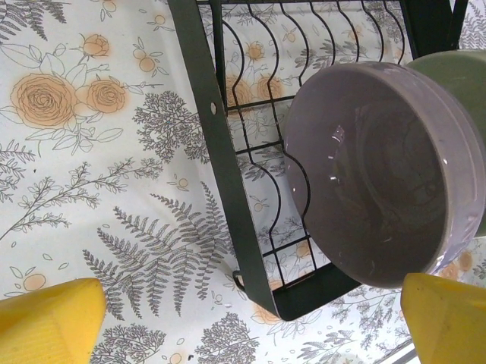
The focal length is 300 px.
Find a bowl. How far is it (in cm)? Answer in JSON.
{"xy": [387, 180], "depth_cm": 22.8}
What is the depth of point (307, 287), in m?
0.244
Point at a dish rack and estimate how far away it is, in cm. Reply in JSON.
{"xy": [433, 26], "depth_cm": 31.6}
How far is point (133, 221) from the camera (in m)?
0.232
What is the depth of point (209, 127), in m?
0.220
